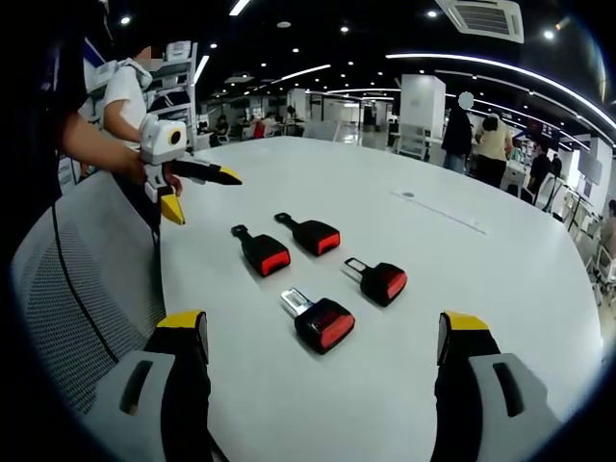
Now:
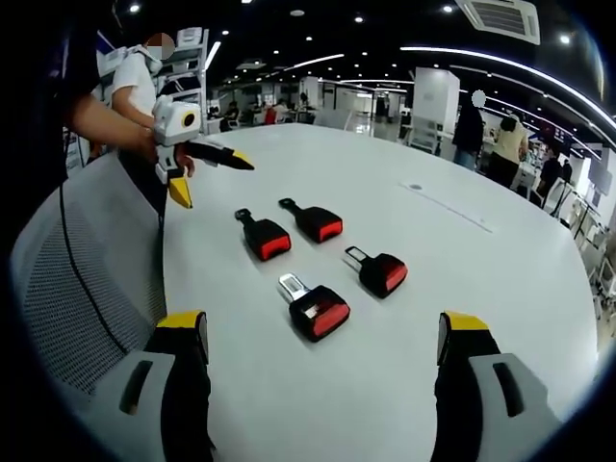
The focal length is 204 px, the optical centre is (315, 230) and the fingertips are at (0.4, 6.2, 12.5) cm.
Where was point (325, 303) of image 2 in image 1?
[331, 315]
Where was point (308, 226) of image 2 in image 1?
[306, 240]
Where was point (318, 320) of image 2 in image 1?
[325, 333]
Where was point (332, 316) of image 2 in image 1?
[338, 327]
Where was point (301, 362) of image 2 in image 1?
[308, 374]
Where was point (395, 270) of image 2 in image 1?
[395, 279]
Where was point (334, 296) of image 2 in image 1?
[338, 308]
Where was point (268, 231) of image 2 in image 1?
[266, 246]
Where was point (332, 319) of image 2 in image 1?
[338, 330]
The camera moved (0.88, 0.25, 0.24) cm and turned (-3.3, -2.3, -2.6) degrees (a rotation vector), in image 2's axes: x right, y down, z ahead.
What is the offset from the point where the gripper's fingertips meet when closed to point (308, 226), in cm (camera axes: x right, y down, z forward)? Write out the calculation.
Match in image 1: (306, 240)
Lens distortion: small
Corrected for the turn = (306, 240) rotated by (3.3, 2.3, 2.6) degrees = (314, 228)
Parallax in x = 314 - 308 = 6 px, too small to triangulate
Depth by eye ≈ 32.5 cm
Right of the camera = (x - centre x) · depth / focal length = (308 - 315) · 32.5 / 204 = -1.1 cm
Down from the camera = (y - centre y) · depth / focal length = (226 - 230) · 32.5 / 204 = -0.6 cm
Offset = (right, down, depth) - fingertips = (-1.1, -0.6, 32.5) - (0.4, 6.2, 12.5) = (-1.5, -6.8, 20.0) cm
Between the fingers? no
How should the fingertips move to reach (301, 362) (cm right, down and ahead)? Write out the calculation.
Match in image 1: (308, 374)
Lens distortion: too large to triangulate
Depth by eye ≈ 16.9 cm
Right of the camera ≈ -1.4 cm
Down from the camera ≈ 12.8 cm
Offset = (right, down, depth) - fingertips = (-1.4, 12.8, 16.9) - (0.4, 6.2, 12.5) = (-1.8, 6.6, 4.4) cm
Between the fingers? no
